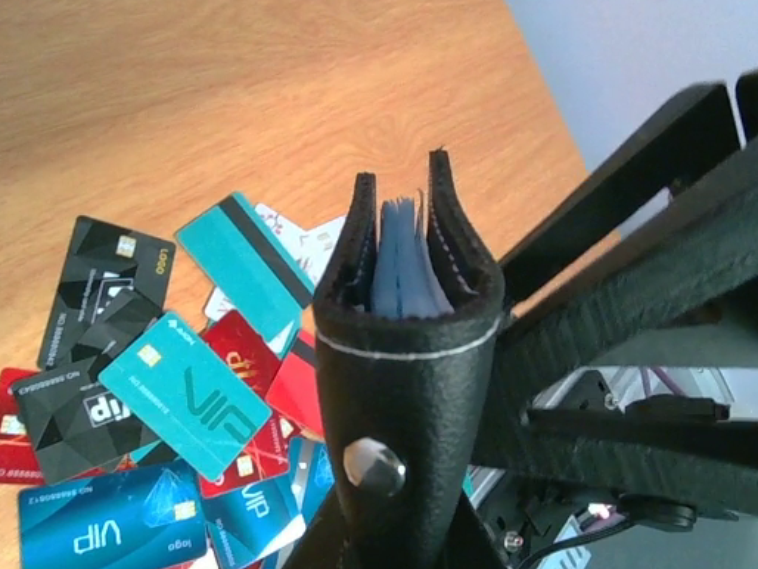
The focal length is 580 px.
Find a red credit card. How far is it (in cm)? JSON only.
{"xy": [5, 457], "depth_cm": 27.0}
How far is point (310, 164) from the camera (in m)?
0.41
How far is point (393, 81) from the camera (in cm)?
46.8
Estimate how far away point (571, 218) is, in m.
0.13
